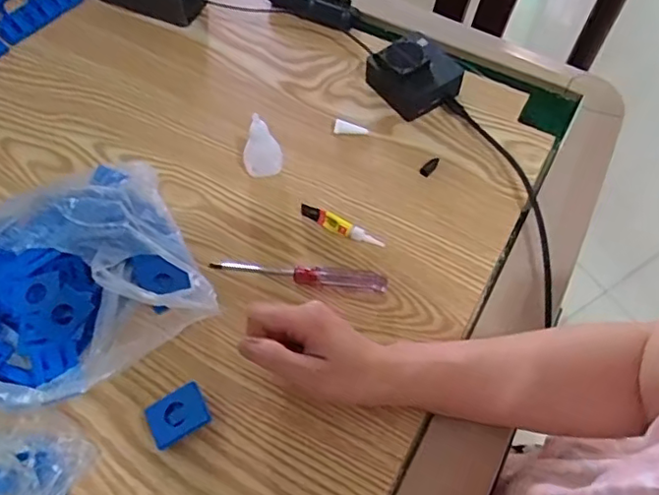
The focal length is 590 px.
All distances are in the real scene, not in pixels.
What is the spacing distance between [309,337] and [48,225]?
0.25 metres

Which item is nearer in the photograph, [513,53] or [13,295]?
[13,295]

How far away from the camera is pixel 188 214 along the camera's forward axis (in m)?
0.55

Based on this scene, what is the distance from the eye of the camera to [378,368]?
41.7 cm

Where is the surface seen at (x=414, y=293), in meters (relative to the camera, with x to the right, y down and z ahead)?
(0.073, 0.040, 0.508)

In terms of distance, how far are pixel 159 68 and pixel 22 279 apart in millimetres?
279

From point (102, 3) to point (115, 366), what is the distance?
46.4 cm

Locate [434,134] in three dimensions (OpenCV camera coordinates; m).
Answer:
(0.107, -0.116, 0.599)

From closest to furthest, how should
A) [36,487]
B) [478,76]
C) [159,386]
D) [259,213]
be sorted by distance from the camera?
[36,487] < [159,386] < [259,213] < [478,76]

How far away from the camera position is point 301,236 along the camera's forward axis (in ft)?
1.75

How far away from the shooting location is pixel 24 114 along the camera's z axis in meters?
0.61

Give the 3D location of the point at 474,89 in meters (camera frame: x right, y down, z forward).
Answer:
(0.153, -0.167, 0.619)

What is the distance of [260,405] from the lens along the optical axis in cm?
45.9

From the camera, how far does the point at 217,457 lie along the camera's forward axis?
1.446ft

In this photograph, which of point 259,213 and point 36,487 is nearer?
point 36,487

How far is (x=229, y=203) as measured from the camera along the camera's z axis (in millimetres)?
553

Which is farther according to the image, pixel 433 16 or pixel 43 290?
pixel 433 16

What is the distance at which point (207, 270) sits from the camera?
0.52 meters

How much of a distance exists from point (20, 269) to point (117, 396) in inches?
5.52

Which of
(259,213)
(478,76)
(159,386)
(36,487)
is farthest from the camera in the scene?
(478,76)

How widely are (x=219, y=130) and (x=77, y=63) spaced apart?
0.20 meters

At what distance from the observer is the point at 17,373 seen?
457 mm

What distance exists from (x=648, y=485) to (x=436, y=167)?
1.148 feet
